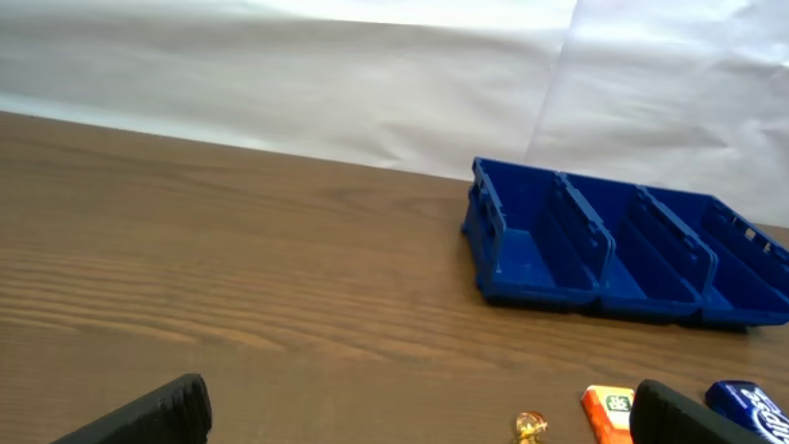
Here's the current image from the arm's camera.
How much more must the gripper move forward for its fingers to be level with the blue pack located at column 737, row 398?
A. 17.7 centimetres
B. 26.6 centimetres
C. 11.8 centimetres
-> A. 17.7 centimetres
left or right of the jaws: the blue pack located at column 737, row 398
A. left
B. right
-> B. right
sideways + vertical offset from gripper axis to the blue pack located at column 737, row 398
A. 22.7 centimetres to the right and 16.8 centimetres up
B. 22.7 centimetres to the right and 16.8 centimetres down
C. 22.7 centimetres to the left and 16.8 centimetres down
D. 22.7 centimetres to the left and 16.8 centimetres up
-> B. 22.7 centimetres to the right and 16.8 centimetres down
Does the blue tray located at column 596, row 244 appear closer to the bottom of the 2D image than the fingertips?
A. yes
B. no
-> B. no
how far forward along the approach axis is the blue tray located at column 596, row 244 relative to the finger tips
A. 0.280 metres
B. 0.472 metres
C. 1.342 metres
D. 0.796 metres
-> A. 0.280 metres
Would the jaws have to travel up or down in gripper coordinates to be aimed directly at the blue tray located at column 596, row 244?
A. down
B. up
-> A. down
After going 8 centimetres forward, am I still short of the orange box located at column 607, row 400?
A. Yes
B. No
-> A. Yes
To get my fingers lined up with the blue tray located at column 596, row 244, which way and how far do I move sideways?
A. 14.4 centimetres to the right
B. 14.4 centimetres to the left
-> A. 14.4 centimetres to the right
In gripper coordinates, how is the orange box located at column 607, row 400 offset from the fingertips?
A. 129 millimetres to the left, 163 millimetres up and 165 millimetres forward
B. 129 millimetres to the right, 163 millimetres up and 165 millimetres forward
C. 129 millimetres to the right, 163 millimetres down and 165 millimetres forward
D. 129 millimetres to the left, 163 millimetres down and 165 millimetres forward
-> C. 129 millimetres to the right, 163 millimetres down and 165 millimetres forward
